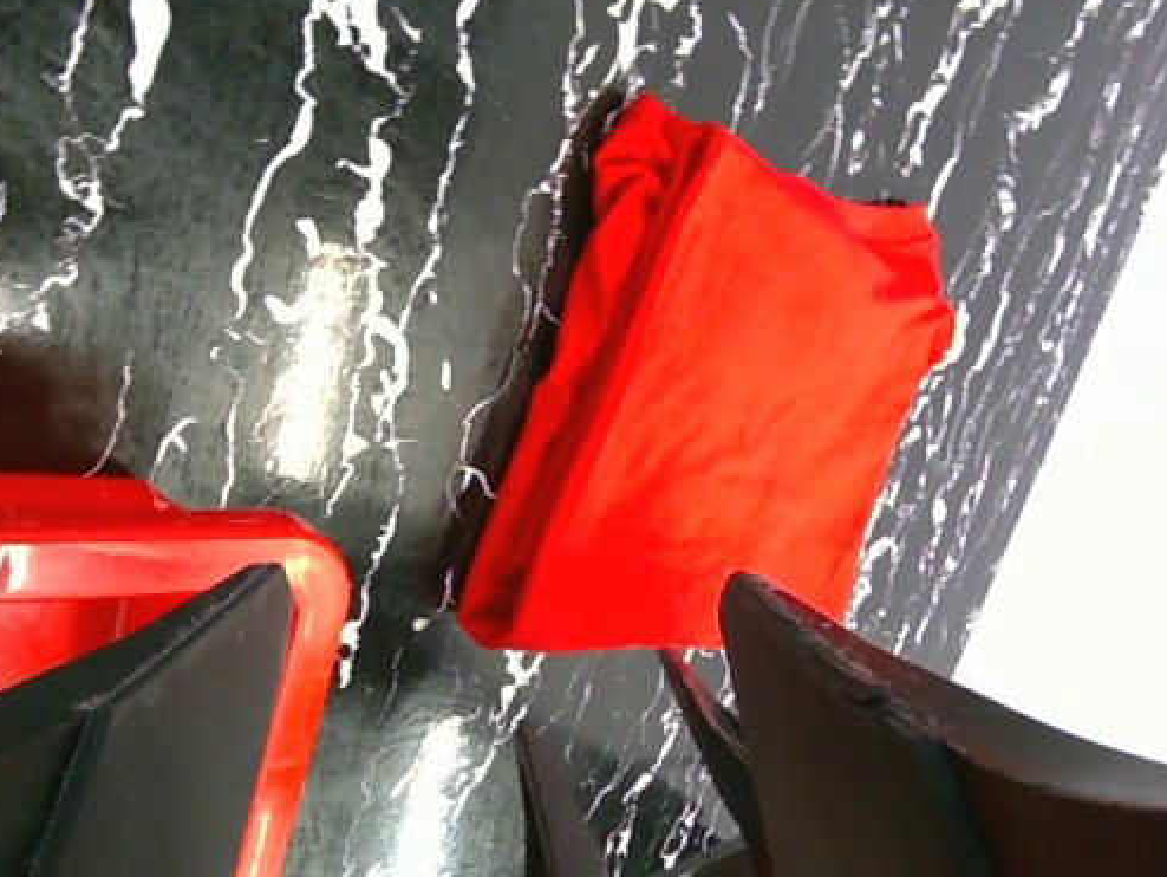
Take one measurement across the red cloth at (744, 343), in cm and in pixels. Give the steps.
Physical size ≈ 19.7 cm
Endpoints: (652, 643), (795, 178)
Size in the image = √((795 - 652)² + (643 - 178)²) = 486 px
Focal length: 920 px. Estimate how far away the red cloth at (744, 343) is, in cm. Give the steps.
Distance = focal length × physical size / size in the image = 920 × 19.7 / 486 = 37.3 cm
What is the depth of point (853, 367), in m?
0.431
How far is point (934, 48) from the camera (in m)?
0.427
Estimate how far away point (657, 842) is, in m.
0.538
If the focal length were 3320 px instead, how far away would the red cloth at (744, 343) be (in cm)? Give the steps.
Distance = focal length × physical size / size in the image = 3320 × 19.7 / 486 = 134.6 cm
